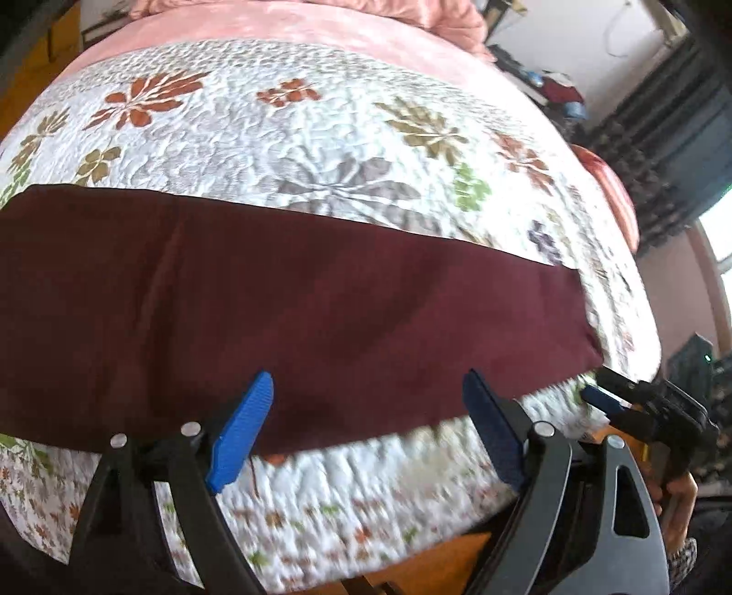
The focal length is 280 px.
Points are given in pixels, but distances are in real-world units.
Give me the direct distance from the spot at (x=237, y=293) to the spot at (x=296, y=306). about 3.9 cm
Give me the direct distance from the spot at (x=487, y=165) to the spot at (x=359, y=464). about 39.3 cm
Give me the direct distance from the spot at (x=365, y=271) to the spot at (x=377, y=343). about 5.3 cm
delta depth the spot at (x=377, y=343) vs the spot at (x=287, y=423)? about 3.8 cm
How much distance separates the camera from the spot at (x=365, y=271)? about 20.2 cm
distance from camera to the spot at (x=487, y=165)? about 34.3 cm
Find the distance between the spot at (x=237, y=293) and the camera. about 16.3 cm
